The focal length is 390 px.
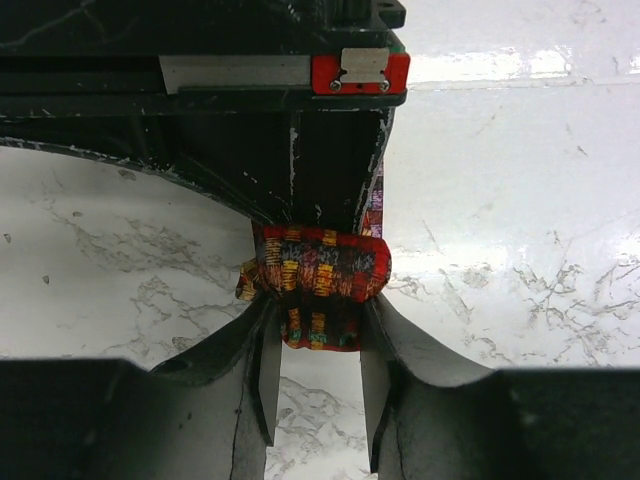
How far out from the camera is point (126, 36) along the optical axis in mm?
68

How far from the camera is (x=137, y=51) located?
0.07 meters

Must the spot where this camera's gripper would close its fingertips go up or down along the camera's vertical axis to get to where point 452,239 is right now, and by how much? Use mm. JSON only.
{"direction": "up", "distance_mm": 20}

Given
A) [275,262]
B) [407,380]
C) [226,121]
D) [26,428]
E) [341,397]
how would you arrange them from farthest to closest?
[341,397]
[275,262]
[226,121]
[407,380]
[26,428]

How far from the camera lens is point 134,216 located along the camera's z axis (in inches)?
6.48

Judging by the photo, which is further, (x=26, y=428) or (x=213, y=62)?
(x=213, y=62)

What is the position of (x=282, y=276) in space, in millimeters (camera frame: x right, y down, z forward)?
(-14, 11, 123)

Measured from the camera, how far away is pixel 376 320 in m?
0.10

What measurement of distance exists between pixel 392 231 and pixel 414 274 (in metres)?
0.02

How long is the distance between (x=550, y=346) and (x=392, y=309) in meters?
0.12

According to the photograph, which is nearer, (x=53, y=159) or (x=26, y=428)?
(x=26, y=428)

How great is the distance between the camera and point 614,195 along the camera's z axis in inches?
6.65

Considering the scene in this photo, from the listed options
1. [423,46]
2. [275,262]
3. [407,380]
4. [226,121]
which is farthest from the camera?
[423,46]

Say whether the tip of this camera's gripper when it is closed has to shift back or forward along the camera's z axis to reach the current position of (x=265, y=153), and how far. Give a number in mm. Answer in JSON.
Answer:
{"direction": "back", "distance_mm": 39}

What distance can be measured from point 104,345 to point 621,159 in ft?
0.79

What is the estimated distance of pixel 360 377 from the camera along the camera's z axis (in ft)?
0.60

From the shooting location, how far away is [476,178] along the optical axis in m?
0.17

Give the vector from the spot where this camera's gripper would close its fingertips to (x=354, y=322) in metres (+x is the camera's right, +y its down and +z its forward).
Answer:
(0.011, 0.008, -0.019)

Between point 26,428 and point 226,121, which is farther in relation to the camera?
point 226,121

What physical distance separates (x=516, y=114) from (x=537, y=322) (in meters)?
0.09

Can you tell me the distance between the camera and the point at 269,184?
0.12 m

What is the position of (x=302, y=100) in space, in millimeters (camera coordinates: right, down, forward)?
(-5, -30, 85)

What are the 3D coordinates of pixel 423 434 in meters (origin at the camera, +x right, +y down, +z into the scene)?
(0.014, 0.028, 0.056)

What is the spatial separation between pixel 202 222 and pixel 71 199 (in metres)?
0.06

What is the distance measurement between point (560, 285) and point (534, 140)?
0.218ft

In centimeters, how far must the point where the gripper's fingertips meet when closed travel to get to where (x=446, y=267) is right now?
6.0

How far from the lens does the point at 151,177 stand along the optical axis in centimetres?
16.2
